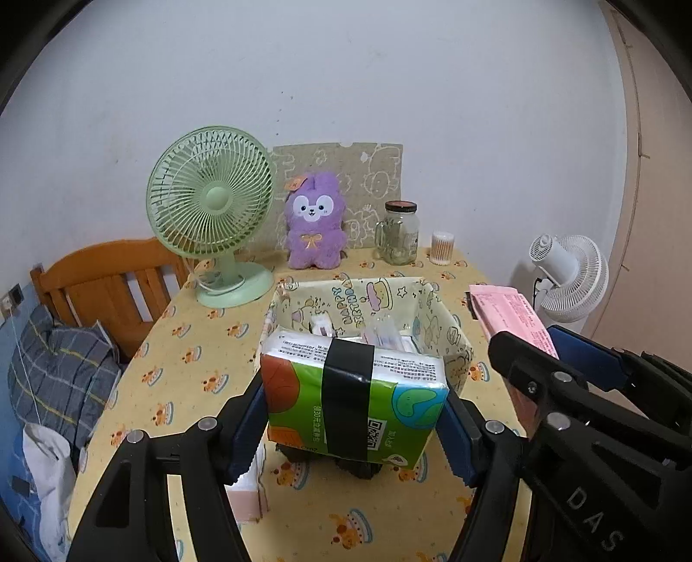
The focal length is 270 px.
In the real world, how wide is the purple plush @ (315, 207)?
4.9 inches

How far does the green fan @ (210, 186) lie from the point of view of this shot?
12.8 inches

